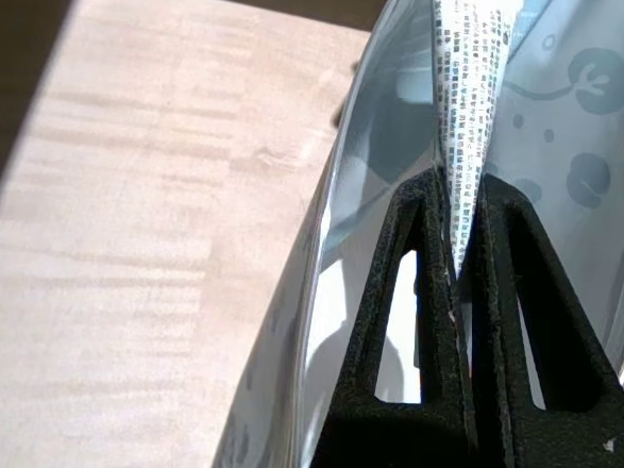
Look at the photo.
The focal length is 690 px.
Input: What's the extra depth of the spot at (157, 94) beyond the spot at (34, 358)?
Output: 2.3in
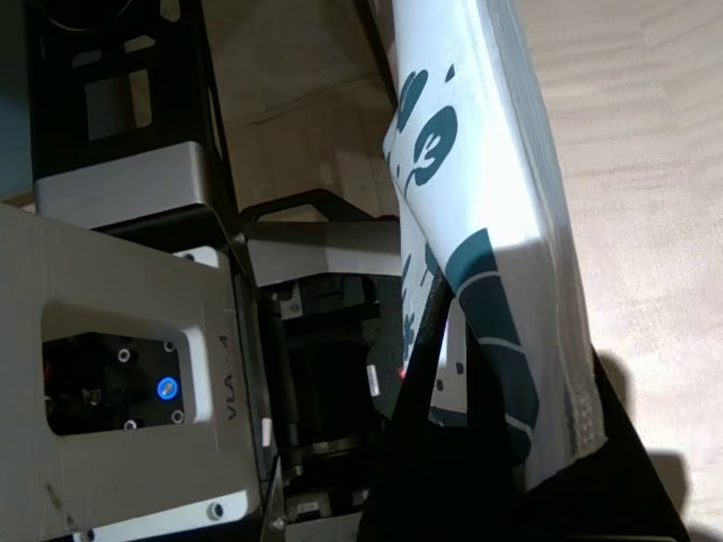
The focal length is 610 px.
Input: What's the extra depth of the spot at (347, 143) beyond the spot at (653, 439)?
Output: 39.1in
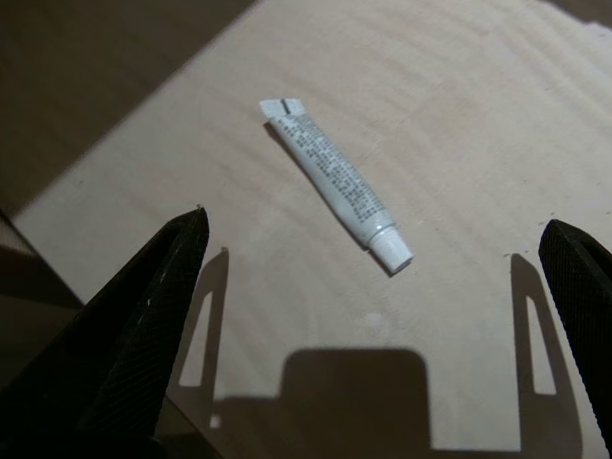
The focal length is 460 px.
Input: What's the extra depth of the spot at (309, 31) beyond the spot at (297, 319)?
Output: 1.2in
